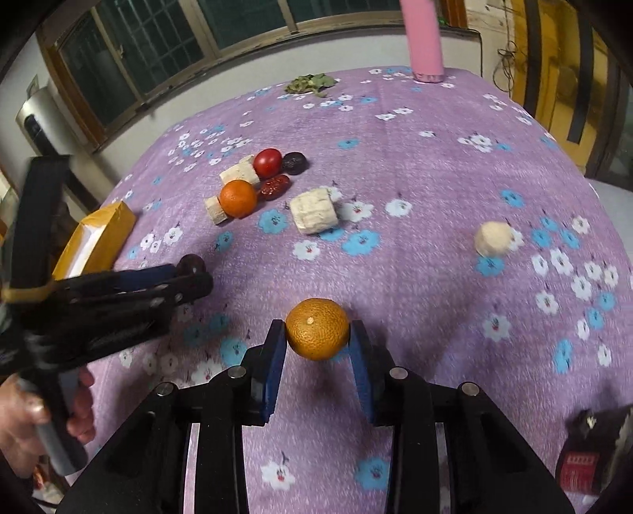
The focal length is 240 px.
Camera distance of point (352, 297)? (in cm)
About 14.8 centimetres
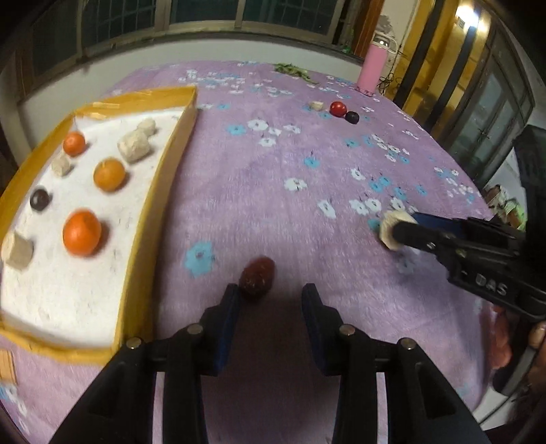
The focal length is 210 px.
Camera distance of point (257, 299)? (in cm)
About 12.2 centimetres
